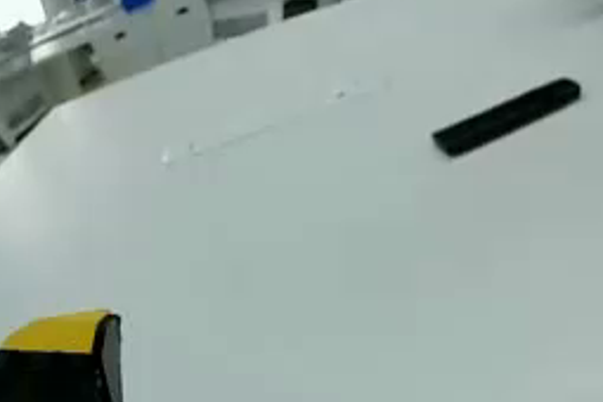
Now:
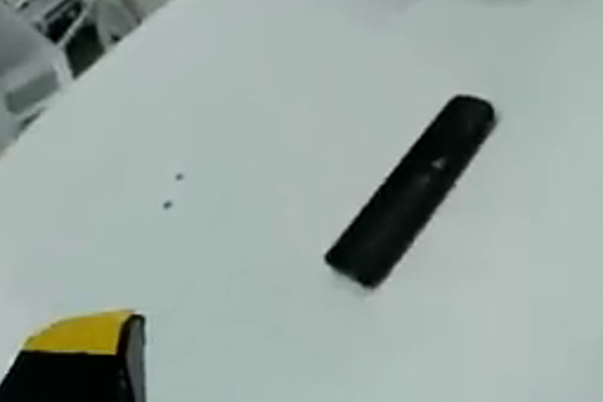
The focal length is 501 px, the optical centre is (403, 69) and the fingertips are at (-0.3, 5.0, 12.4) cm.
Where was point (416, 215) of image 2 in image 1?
[501, 128]
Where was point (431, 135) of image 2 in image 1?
[533, 93]
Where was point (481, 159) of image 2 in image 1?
[559, 116]
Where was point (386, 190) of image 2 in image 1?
[489, 112]
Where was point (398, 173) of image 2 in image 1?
[501, 106]
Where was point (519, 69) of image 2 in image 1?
out of view
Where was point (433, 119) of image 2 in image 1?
[540, 86]
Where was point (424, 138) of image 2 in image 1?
[528, 94]
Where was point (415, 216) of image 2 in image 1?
[501, 128]
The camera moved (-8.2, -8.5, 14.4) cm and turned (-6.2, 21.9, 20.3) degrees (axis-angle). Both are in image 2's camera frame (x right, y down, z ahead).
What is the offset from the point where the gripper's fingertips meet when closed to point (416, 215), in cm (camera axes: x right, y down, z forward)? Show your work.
Same point in image 1: (501, 128)
Lens distortion: small
With the camera's turn undone = (501, 128) rotated by (6.2, -21.9, -20.3) degrees = (316, 70)
Disparity in y = 70 - 215 = -145 px
Pixels from centre = 70 - 69 = 1 px
Depth = (focal length × move down - pixels from centre × move ahead) / disparity = (501 × (-8.5) - 1 × 14.4) / (-145) = (-4258.5 - 14.4) / (-145) = -4272.9 / (-145) = 29.5 cm
Right of the camera ≈ 0.8 cm
Down from the camera ≈ 8.8 cm
From the fingertips = (right, down, depth) - fingertips = (0.8, 8.8, 29.5) - (-0.3, 5.0, 12.4) = (1.1, 3.8, 17.1) cm
Between the fingers? no
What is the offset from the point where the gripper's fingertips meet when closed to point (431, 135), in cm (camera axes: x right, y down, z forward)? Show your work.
Same point in image 1: (533, 93)
Lens distortion: small
With the camera's turn undone = (533, 93) rotated by (6.2, -21.9, -20.3) degrees = (333, 27)
Disparity in y = 27 - 135 = -108 px
Pixels from centre = 27 - 69 = -42 px
Depth = (focal length × move down - pixels from centre × move ahead) / disparity = (501 × (-8.5) - (-42) × 14.4) / (-108) = (-4258.5 - (-604.8)) / (-108) = -3653.7 / (-108) = 33.8 cm
Right of the camera = (x - centre x) × depth / focal length = (431 - 403) × 33.8 / 501 = 1.9 cm
Down from the camera = (y - centre y) × depth / focal length = (135 - 69) × 33.8 / 501 = 4.5 cm
From the fingertips = (right, down, depth) - fingertips = (1.9, 4.5, 33.8) - (-0.3, 5.0, 12.4) = (2.2, -0.5, 21.4) cm
Between the fingers? no
